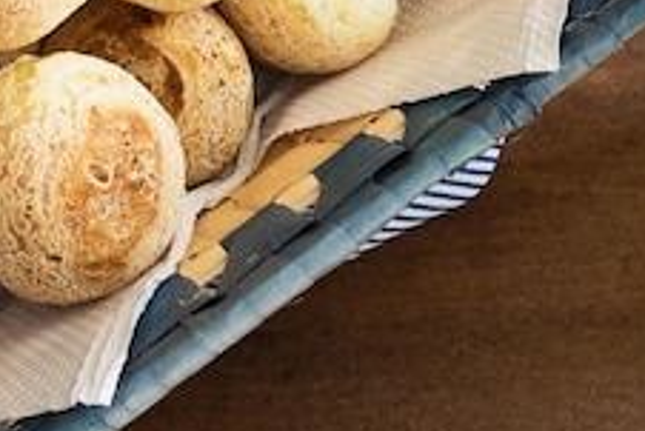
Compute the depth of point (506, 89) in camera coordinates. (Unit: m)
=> 0.503
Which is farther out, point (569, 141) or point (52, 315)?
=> point (569, 141)
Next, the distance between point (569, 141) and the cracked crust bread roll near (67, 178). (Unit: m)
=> 0.159
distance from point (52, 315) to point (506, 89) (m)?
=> 0.102
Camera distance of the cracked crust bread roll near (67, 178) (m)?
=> 0.491
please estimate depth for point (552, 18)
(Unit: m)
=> 0.507
